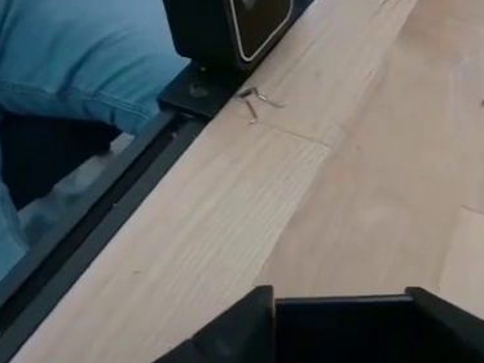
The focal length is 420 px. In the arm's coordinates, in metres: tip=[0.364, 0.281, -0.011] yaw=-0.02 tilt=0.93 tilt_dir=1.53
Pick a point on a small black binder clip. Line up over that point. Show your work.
Small black binder clip: at (343, 336)
Spot straight below the gripper: (337, 301)
Gap right in the image ≈ 0.000 m
Gap up in the image ≈ -0.011 m
Image right, in the arm's axes = (cos(yaw), sin(yaw)) = (cos(-0.02), sin(-0.02)) = (1.000, -0.020)
Image up, in the arm's axes = (-sin(yaw), cos(yaw)) = (0.020, 1.000)
Move = gap right × image right + gap up × image up = 0.000 × (1.000, -0.020) + (-0.011) × (0.020, 1.000) = (0.000, -0.011) m
Target = tip + move = (0.364, 0.281) + (0.000, -0.011) = (0.364, 0.270) m
Length of the move = √(0.000² + (-0.011)²) = 0.011 m
Lined up to begin with (within 0.02 m)? 0.011 < 0.02, so yes
